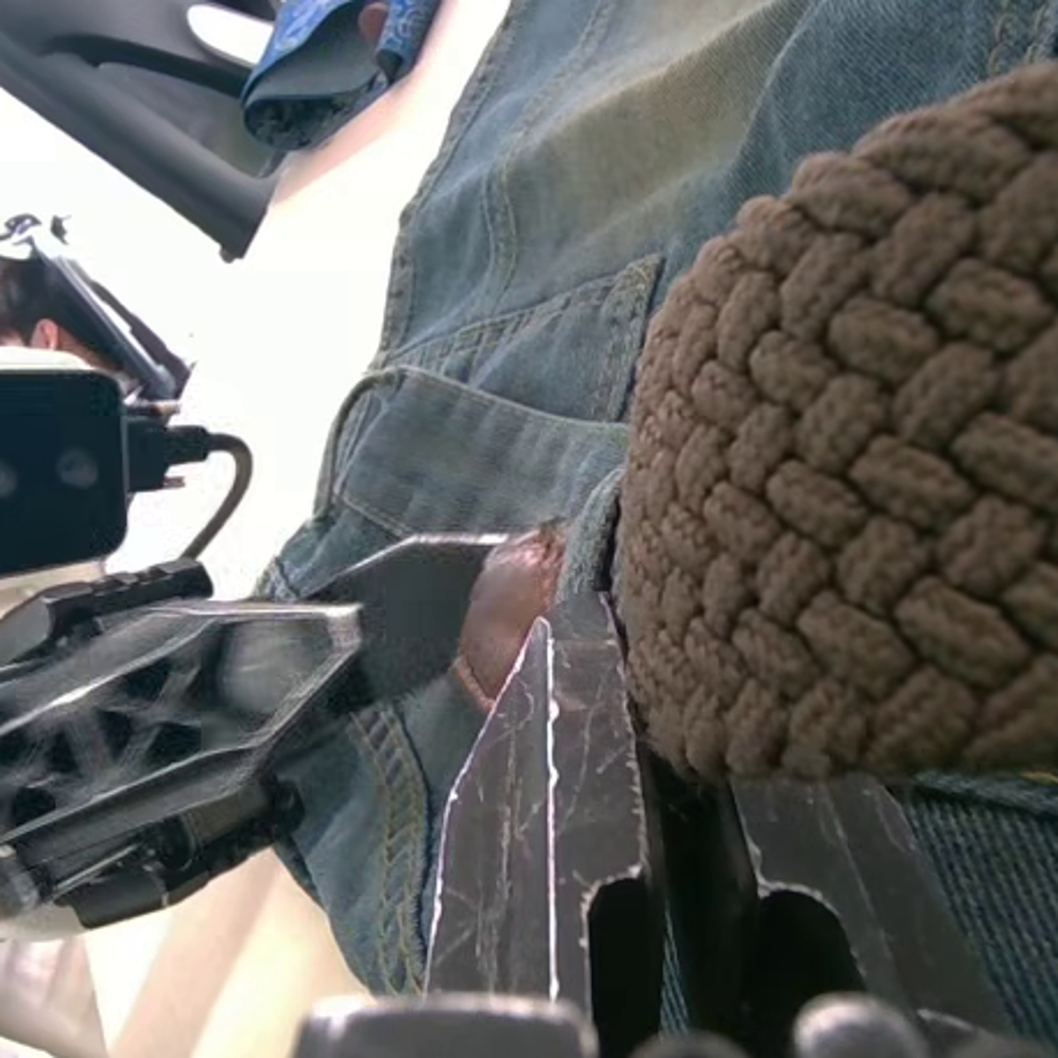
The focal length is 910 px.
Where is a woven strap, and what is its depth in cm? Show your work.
Pixel: (969, 470)
Edges: (964, 98), (964, 765)
Size in pixels = 765 - 98 = 667 px
Physical size ~ 4.2 cm
Distance from the camera = focal length * physical size / size in pixels = 910 * 4.2 / 667 = 5.7 cm
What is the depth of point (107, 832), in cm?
14.2
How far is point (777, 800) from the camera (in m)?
0.064
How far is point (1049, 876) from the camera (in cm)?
10.3
